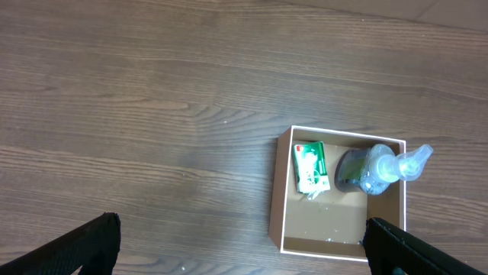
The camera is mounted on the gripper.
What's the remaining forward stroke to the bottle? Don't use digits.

Ten inches

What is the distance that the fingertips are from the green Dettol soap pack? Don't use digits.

Fifteen inches

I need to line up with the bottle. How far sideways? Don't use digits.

Seven inches to the right

